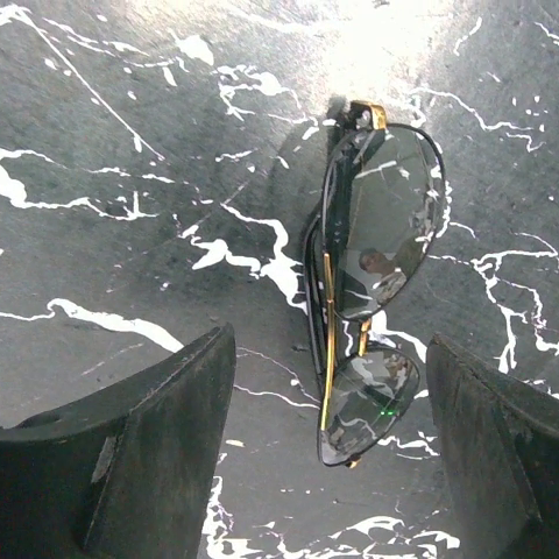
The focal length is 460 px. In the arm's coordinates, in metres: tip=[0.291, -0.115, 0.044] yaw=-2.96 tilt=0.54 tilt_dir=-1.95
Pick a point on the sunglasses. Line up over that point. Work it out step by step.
Sunglasses: at (362, 305)
Spot straight below the gripper: (323, 338)
Offset right in the image ≈ 0.013 m
Offset up in the image ≈ 0.011 m
Image right, in the arm's axes = (cos(yaw), sin(yaw)) = (cos(-2.96), sin(-2.96)) = (-0.984, -0.181)
Image up, in the arm's axes = (-sin(yaw), cos(yaw)) = (0.181, -0.984)
Move = offset right * image right + offset up * image up = 0.013 * (-0.984, -0.181) + 0.011 * (0.181, -0.984) = (-0.011, -0.013) m
Target = tip + move = (0.291, -0.115) + (-0.011, -0.013) = (0.280, -0.128) m
Length of the move = sqrt((-0.011)^2 + (-0.013)^2) = 0.017 m
Lined up before the move (within 0.02 m)? 0.017 < 0.02, so yes
